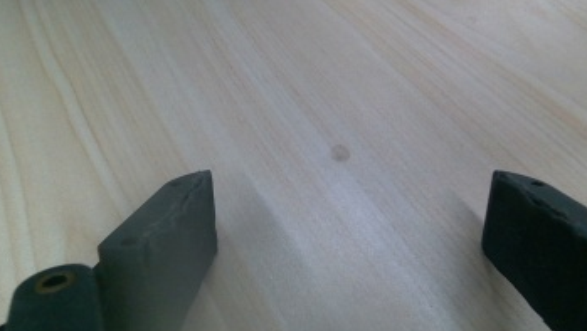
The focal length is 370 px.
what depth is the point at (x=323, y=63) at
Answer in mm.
139
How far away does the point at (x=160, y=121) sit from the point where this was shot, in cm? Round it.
13
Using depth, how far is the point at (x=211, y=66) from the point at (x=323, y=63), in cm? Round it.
4
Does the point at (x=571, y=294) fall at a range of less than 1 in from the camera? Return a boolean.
false
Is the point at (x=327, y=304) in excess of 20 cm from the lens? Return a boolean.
false
